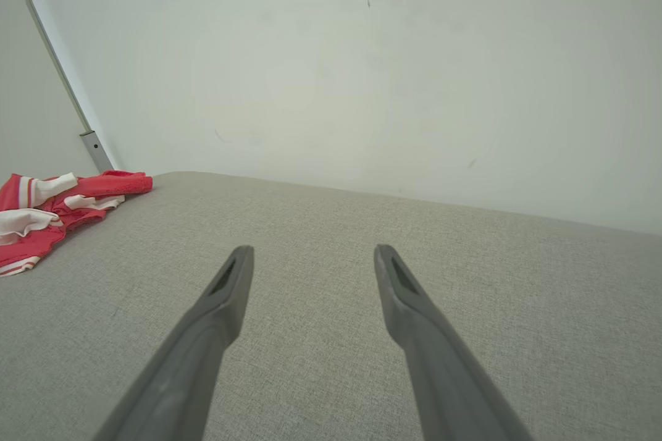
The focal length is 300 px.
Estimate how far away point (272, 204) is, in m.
0.423
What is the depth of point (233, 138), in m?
0.712
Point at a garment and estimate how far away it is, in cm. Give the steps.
Position in the image: (4, 229)
Edges: (21, 176), (62, 238)
Size in the image = sqrt((62 - 21)**2 + (238 - 176)**2) = 74 px
Real size ~ 9.7 cm
Distance from the camera = focal length * real size / size in the image = 300 * 9.7 / 74 = 39.3 cm
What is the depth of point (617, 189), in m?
0.426
